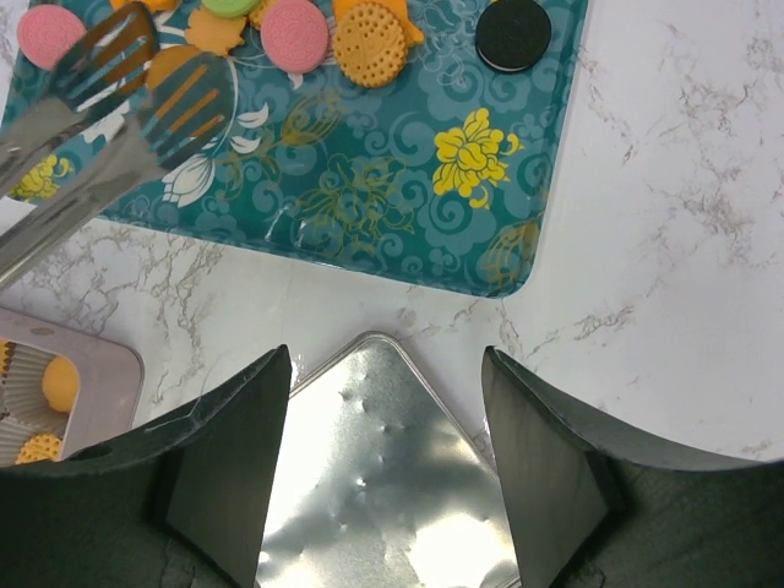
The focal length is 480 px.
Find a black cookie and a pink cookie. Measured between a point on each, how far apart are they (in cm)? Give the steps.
Black cookie: pixel (512, 27), depth ≈ 29.6 cm
Pink cookie: pixel (295, 33), depth ≈ 30.8 cm
Gap in the image plane ≈ 13.8 cm
Depth gap = 30.8 − 29.6 = 1.2 cm
Straight-line distance = √(gap in the image plane² + depth gap²) = √(13.8² + 1.2²) = 13.9 cm
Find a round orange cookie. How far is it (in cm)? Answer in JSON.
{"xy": [369, 43], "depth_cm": 29.6}
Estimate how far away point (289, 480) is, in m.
0.314
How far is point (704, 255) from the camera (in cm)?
29.1
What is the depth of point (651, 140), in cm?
29.8
